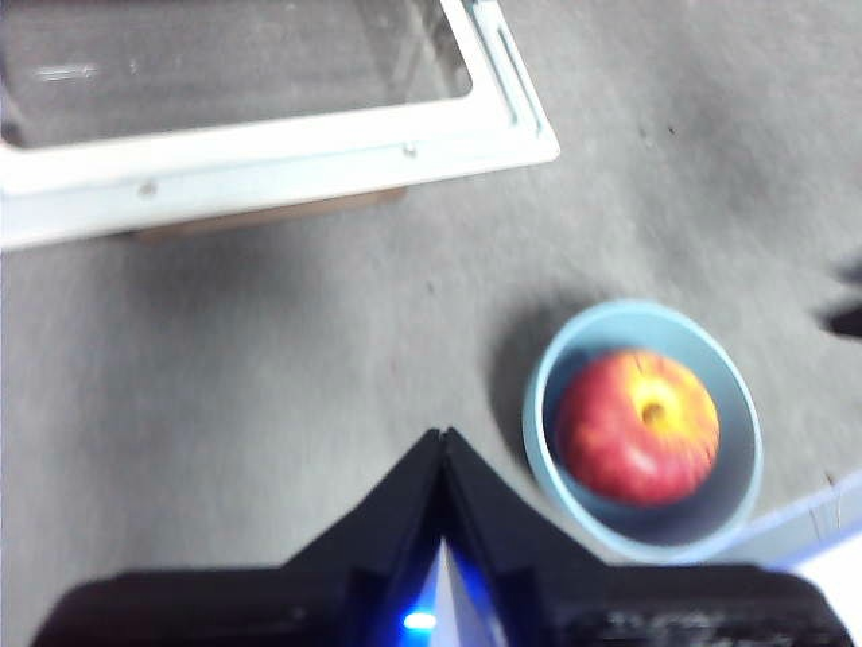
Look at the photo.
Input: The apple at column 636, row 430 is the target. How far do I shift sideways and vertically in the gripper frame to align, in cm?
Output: right by 8.6; down by 6.9
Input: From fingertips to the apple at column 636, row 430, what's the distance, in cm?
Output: 17.5
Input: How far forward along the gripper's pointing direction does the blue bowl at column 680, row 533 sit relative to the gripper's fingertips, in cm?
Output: 12.9
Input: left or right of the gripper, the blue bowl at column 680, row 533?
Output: right
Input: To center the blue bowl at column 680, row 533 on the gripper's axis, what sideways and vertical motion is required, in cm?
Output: right by 11.1; down by 12.1
